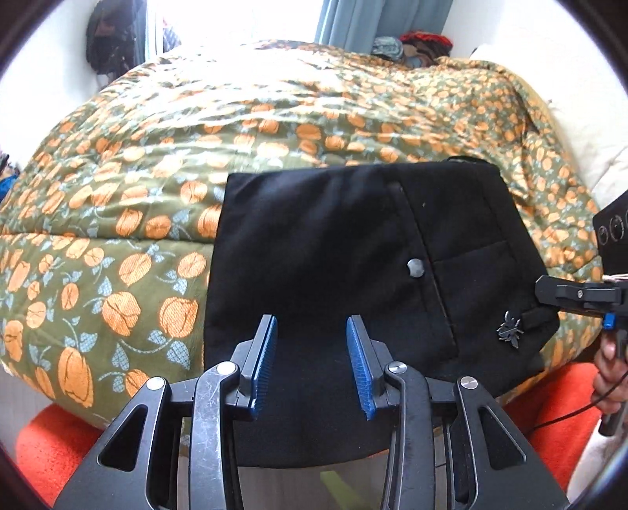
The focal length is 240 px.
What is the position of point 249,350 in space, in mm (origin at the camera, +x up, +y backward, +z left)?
(-36, -89, 24)

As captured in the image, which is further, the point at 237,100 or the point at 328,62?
the point at 328,62

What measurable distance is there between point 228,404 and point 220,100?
0.542 meters

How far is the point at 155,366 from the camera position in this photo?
14.3cm

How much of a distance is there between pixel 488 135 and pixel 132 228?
3.535 ft

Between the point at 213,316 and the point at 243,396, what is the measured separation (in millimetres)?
120

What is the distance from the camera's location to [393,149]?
405mm

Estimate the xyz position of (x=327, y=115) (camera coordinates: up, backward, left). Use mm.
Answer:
(282, -412, -33)

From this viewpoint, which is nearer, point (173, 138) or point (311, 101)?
point (173, 138)

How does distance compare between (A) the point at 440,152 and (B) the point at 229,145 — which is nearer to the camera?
(B) the point at 229,145

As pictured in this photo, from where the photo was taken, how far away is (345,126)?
411mm

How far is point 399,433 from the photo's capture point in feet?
0.162

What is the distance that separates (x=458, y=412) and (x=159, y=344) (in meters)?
0.192

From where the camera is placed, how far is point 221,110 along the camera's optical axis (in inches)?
14.81

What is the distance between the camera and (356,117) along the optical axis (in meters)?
0.436

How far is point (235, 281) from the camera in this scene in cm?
17.9

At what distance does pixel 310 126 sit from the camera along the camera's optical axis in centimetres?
38.2
